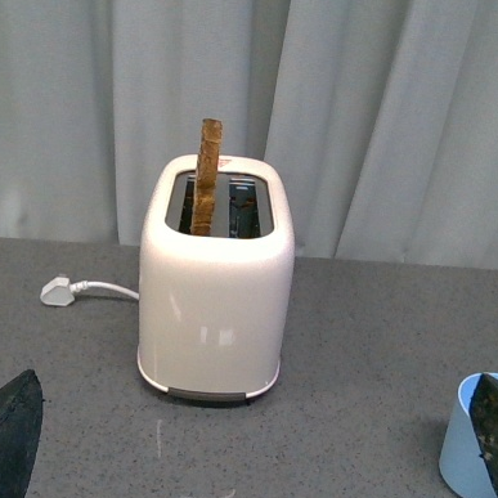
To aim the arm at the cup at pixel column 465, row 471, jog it 0.19 metres right and 0.24 metres down.
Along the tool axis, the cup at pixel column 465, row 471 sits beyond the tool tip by 0.19 metres.
